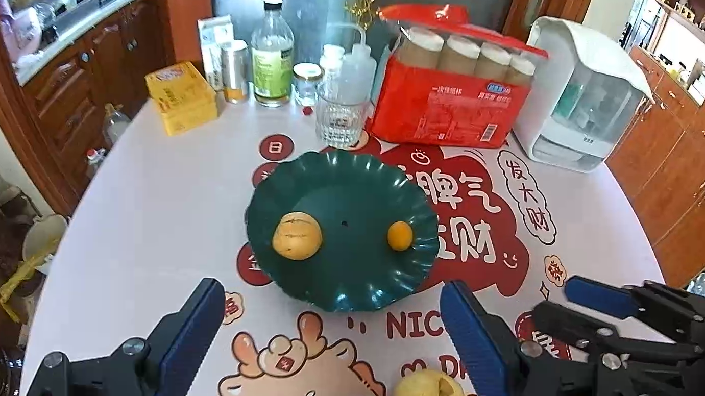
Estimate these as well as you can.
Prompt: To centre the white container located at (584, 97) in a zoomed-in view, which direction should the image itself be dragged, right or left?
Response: left

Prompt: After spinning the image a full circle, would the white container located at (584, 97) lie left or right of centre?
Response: right

